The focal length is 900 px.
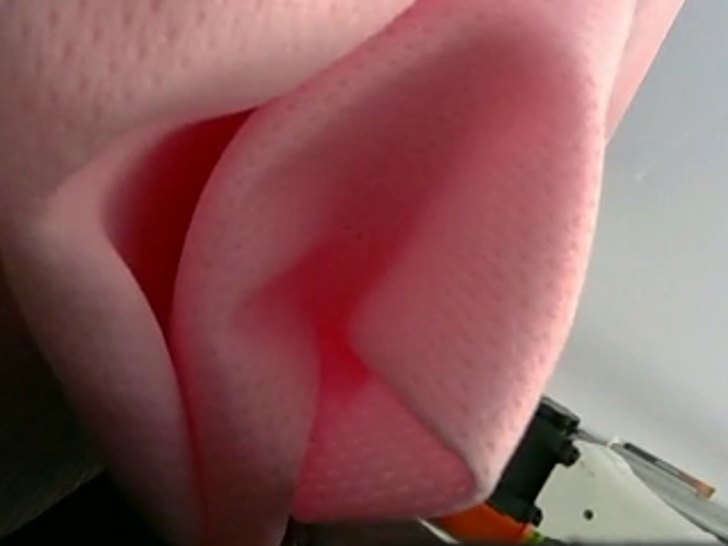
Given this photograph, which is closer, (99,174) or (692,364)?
(99,174)

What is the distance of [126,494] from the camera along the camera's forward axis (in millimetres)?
87

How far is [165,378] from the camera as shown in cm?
8.4

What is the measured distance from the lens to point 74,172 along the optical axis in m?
0.073

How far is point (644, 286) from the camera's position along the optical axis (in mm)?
896

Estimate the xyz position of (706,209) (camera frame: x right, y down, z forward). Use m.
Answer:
(0.307, -0.057, 0.834)

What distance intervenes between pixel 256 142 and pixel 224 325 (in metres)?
0.018

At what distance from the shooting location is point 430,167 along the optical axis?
0.090 m

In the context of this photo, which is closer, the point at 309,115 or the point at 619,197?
the point at 309,115

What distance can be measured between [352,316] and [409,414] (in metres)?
0.011

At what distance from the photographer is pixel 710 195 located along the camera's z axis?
0.826m

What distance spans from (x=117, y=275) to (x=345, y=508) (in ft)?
0.106

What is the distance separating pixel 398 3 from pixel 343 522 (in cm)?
5.0

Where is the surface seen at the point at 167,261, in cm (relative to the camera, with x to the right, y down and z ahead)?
(-2.0, -0.1, 9.0)

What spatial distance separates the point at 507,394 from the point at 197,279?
0.107 ft

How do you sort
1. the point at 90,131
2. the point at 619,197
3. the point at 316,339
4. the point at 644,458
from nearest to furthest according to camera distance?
the point at 90,131 → the point at 316,339 → the point at 619,197 → the point at 644,458

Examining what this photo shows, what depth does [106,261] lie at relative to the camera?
7.9cm

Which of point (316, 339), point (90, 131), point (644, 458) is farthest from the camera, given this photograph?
point (644, 458)

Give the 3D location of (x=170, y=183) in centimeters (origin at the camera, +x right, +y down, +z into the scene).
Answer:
(-1.9, -0.9, 8.5)

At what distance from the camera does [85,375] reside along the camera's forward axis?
0.081 meters

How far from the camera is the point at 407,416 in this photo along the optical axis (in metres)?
0.091

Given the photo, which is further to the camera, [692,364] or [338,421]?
[692,364]
